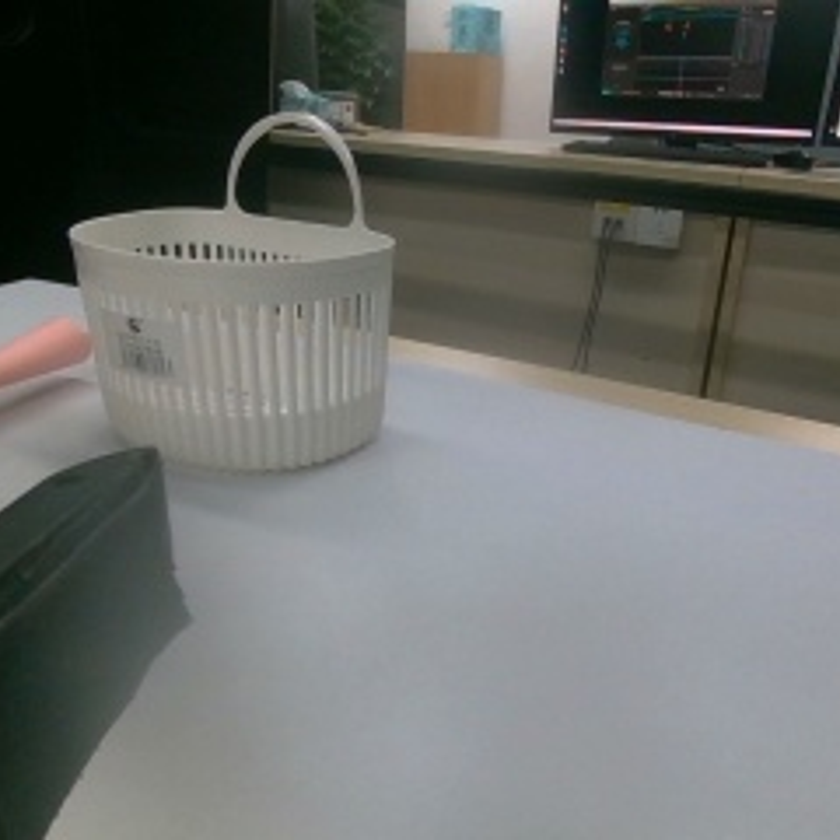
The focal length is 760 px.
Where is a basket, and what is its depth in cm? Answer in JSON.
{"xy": [236, 299], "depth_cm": 31.4}
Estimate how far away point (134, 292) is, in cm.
32.2
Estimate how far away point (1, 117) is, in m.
1.243
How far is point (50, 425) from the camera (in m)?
0.392
